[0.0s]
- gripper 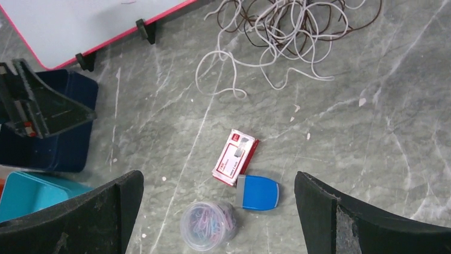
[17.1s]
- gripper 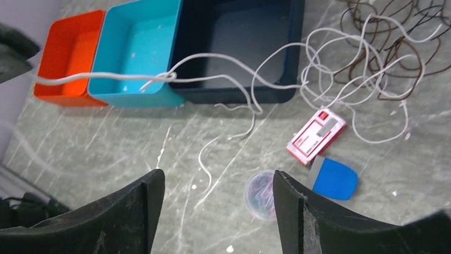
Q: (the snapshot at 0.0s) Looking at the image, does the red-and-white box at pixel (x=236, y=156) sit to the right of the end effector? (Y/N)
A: Y
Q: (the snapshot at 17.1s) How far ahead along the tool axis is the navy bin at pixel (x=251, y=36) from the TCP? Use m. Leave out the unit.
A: 0.316
